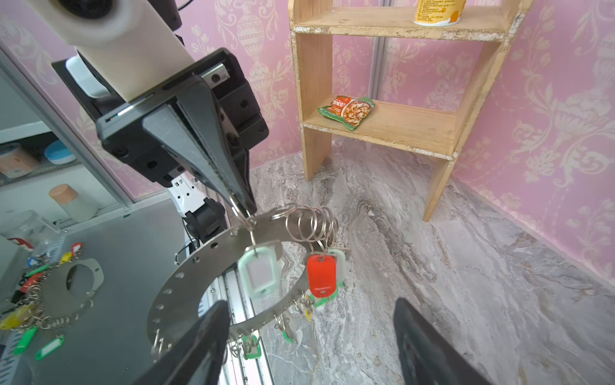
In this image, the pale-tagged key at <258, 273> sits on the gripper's left.
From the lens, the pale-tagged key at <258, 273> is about thirteen centimetres away.
